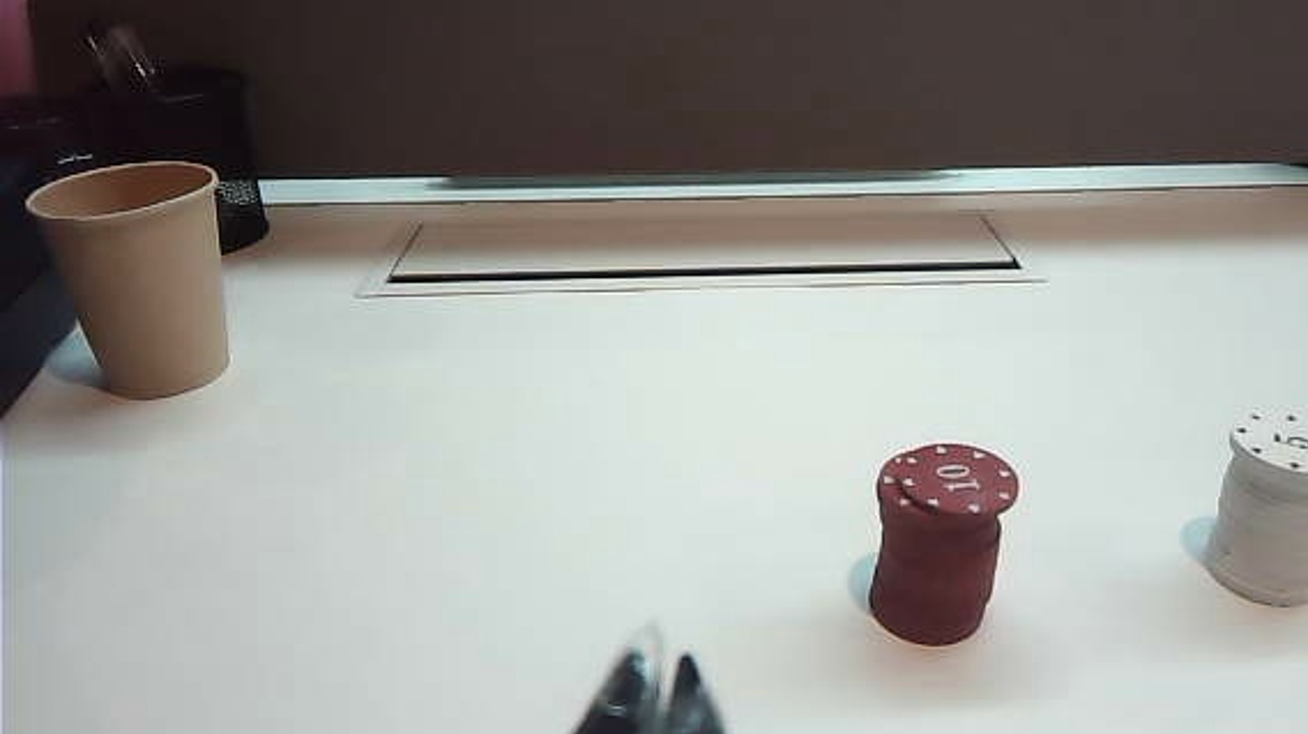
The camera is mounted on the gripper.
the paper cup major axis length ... 11cm
